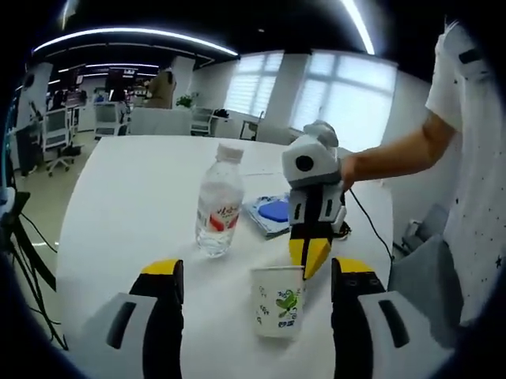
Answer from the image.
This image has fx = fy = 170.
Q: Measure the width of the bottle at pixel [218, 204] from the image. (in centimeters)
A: 5.7 cm
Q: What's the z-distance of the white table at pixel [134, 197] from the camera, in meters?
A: 0.305 m
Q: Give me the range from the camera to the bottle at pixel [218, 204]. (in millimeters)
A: 203 mm
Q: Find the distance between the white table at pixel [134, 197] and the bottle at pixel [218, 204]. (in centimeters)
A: 25.6 cm
